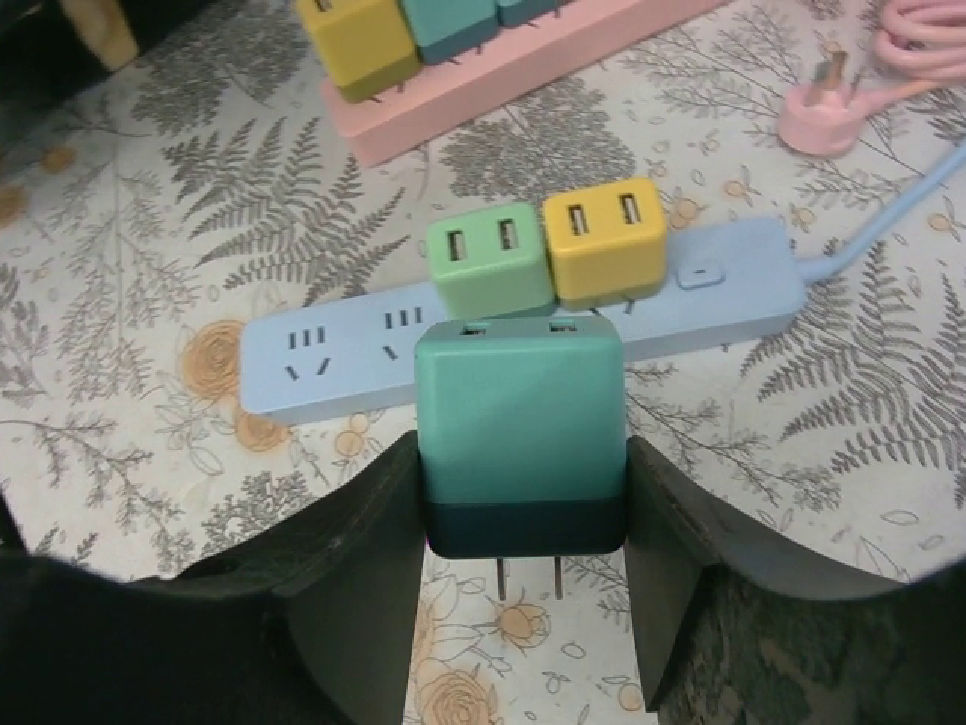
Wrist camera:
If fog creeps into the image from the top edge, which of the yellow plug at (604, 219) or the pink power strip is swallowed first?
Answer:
The pink power strip
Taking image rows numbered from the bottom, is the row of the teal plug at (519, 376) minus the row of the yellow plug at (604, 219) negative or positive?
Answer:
Negative
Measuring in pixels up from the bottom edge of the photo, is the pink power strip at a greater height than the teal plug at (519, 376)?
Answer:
Yes
